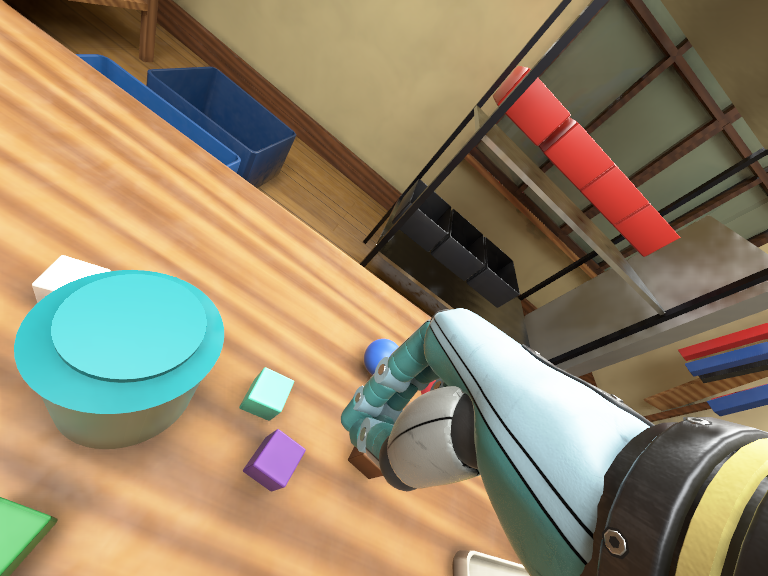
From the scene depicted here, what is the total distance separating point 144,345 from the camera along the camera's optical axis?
18.3 centimetres

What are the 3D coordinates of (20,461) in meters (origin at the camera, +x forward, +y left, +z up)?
(0.216, 0.272, -0.130)

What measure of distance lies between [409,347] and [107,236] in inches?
15.56

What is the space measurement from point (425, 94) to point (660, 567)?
2.198m

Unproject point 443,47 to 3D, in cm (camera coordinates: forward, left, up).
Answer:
(166.6, -34.5, 139.3)

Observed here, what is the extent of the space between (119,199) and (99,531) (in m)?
0.356

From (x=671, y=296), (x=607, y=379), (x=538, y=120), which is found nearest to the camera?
(x=538, y=120)

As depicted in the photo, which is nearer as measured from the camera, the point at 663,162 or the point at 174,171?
the point at 174,171

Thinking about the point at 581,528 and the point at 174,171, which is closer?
the point at 581,528

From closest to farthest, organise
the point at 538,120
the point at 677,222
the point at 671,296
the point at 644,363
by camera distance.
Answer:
the point at 538,120 < the point at 671,296 < the point at 677,222 < the point at 644,363

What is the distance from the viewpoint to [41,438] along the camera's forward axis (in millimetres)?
227

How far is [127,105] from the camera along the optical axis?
18.09 inches

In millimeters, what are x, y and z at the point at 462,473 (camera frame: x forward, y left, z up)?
(90, -24, -58)

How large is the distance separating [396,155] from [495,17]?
0.892m

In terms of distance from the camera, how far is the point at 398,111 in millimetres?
1916

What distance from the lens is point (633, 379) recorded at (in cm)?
234.1

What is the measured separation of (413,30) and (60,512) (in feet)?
7.287

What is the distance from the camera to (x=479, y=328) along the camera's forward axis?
11.5 centimetres

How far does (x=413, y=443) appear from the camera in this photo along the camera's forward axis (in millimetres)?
97

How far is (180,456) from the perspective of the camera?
0.269 meters

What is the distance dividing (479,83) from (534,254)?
129.2 cm

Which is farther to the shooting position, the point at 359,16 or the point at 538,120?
the point at 359,16

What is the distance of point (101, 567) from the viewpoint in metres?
0.211
